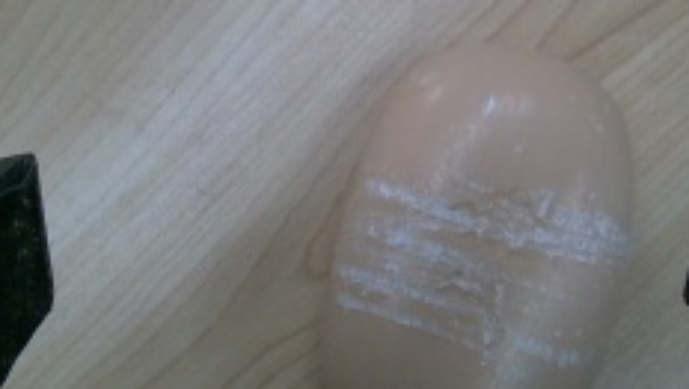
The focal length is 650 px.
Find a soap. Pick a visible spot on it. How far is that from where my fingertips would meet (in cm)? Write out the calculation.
Where the fingertips would meet: pixel (357, 178), depth ≈ 11.2 cm
Soap: pixel (482, 247), depth ≈ 12.7 cm
Ahead = object depth - fingertip depth = 12.7 - 11.2 = 1.5 cm
Right of the fingertips ≈ 2.6 cm
Down from the fingertips ≈ 1.4 cm
Total distance = √(ahead² + right² + down²) = √(1.5² + 2.6² + 1.4²) = 3.3 cm
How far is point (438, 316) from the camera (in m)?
0.127
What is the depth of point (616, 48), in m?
0.151
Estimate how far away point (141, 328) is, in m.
0.161
